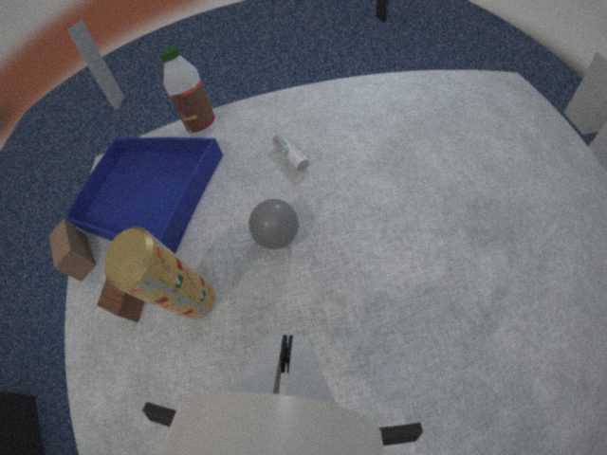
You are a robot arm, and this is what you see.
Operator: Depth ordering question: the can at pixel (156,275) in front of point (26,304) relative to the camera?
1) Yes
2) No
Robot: 1
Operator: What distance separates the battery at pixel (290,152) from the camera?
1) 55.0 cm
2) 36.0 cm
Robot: 2
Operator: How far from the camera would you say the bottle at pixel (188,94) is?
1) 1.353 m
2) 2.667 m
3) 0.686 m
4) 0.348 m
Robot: 4
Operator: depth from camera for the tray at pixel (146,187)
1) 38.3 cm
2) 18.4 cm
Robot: 1
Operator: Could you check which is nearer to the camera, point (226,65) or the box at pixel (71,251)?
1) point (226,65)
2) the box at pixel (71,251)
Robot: 2
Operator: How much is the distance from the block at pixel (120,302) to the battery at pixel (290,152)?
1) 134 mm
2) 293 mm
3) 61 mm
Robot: 2
